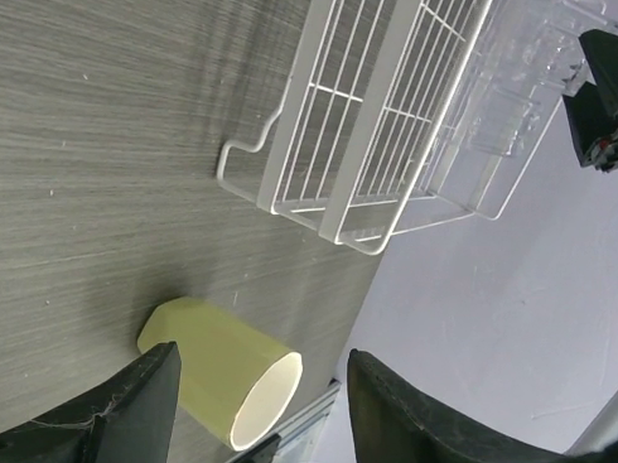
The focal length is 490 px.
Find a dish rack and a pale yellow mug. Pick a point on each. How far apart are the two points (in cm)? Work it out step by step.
Dish rack: pixel (351, 169), depth ≈ 30.0 cm
Pale yellow mug: pixel (241, 375), depth ≈ 32.8 cm
Gap across the image ≈ 14.7 cm
Depth gap = 32.8 − 30.0 = 2.8 cm
Total distance = √(gap across the image² + depth gap²) = √(14.7² + 2.8²) = 15.0 cm
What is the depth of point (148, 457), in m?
0.109
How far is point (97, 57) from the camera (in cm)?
25.1
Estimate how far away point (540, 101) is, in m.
0.538
